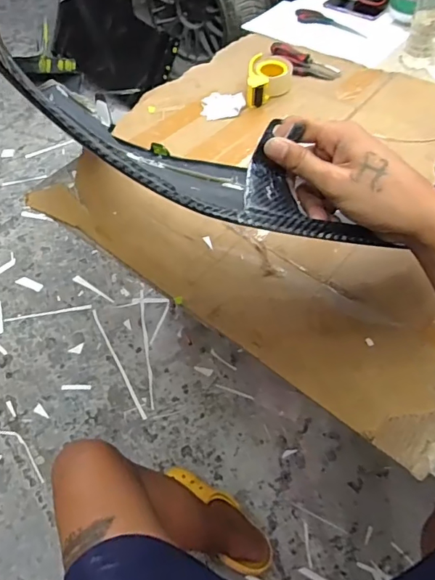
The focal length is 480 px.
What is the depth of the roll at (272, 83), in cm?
110.4
